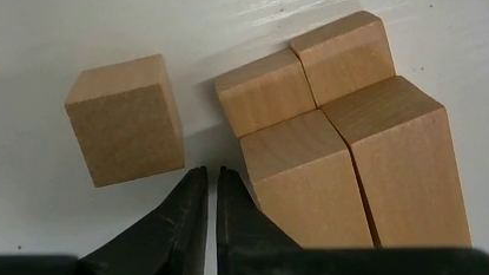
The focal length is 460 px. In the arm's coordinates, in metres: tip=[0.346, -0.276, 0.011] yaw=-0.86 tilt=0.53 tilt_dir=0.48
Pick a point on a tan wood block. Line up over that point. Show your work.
Tan wood block: pixel (301, 170)
Where the gripper would land: (211, 175)
Gap right in the image ≈ 0.018 m
Gap up in the image ≈ 0.020 m
Image right, in the arm's axes = (cos(yaw), sin(yaw)) = (cos(-0.86), sin(-0.86)) = (0.652, -0.758)
Image up, in the arm's axes = (-sin(yaw), cos(yaw)) = (0.758, 0.652)
Move = gap right × image right + gap up × image up = 0.018 × (0.652, -0.758) + 0.020 × (0.758, 0.652) = (0.027, -0.001) m
New position = tip + move = (0.346, -0.276) + (0.027, -0.001) = (0.373, -0.277) m
Distance to move = √(0.027² + (-0.001)²) = 0.027 m
Lined up before the move (within 0.02 m)? 0.027 ≥ 0.02, so no
